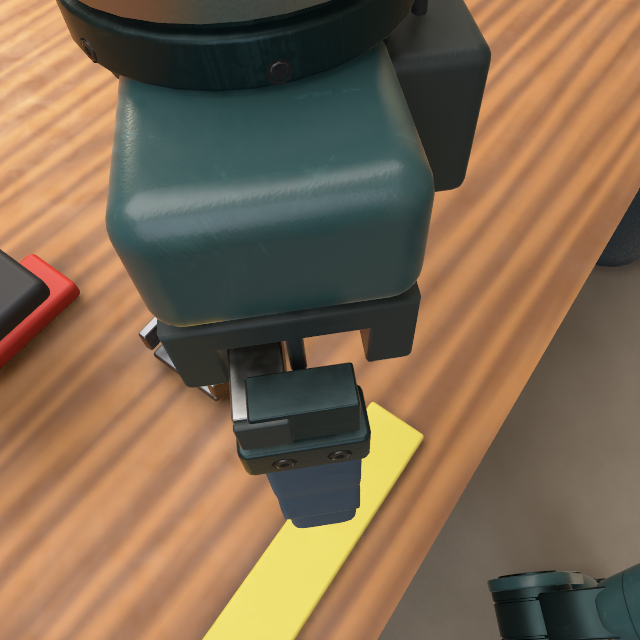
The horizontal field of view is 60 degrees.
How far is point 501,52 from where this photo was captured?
0.661 m

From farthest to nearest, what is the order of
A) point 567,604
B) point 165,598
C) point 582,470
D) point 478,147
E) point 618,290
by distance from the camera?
point 618,290
point 582,470
point 567,604
point 478,147
point 165,598

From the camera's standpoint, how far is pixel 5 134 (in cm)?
59.3

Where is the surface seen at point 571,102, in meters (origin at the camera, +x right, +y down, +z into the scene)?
(0.281, -0.243, 0.621)

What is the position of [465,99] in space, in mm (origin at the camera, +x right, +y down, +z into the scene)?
(29, -44, 110)

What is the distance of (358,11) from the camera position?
82mm

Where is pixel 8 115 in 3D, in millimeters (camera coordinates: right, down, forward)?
(-340, -223, 607)

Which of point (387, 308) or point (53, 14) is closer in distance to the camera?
point (387, 308)

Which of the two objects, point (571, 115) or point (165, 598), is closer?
point (165, 598)

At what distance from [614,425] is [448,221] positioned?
0.962 m

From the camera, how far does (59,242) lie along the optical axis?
1.730 ft

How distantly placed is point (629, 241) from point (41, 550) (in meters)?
1.411

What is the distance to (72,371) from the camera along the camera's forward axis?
46.5 cm

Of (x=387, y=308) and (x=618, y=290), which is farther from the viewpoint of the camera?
(x=618, y=290)

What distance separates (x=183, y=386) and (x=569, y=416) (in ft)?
3.523

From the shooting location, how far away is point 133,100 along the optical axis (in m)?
0.087

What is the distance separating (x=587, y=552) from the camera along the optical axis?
1135mm

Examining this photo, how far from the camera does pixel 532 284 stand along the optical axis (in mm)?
508

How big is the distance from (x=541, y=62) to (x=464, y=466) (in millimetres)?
495

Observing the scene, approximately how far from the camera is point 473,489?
1.193 meters

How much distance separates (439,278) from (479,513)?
0.827 m

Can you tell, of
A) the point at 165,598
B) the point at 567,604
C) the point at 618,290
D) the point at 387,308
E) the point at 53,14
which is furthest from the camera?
the point at 618,290

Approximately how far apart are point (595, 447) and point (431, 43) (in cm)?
132.2
